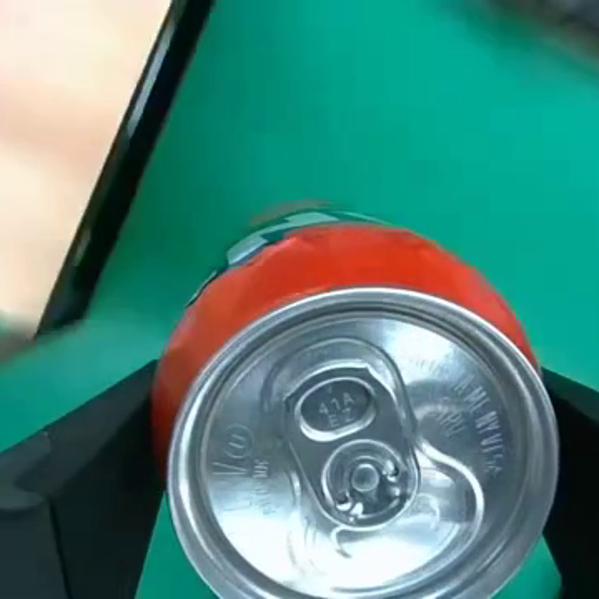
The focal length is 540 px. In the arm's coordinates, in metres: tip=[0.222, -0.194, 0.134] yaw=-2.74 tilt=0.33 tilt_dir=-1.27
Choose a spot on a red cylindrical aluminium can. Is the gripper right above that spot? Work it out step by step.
Red cylindrical aluminium can: at (345, 391)
Where the gripper would land: (351, 391)
Gap right in the image ≈ -0.005 m
Gap up in the image ≈ 0.006 m
Image right, in the arm's axes = (cos(yaw), sin(yaw)) = (cos(-2.74), sin(-2.74)) = (-0.920, -0.391)
Image up, in the arm's axes = (-sin(yaw), cos(yaw)) = (0.391, -0.920)
Move = gap right × image right + gap up × image up = -0.005 × (-0.920, -0.391) + 0.006 × (0.391, -0.920) = (0.007, -0.004) m
Goal = tip + move = (0.222, -0.194) + (0.007, -0.004) = (0.229, -0.198) m
Length of the move = √(0.007² + (-0.004)²) = 0.008 m
Lined up (within 0.02 m)? 0.008 < 0.02, so yes
